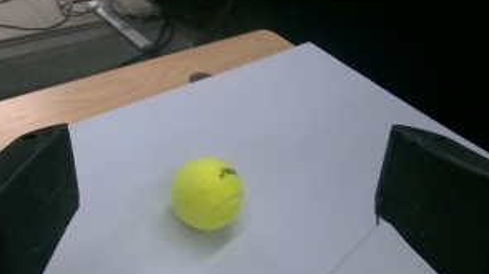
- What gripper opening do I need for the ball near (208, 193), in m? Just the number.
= 0.064
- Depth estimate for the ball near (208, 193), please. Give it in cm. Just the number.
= 30.1
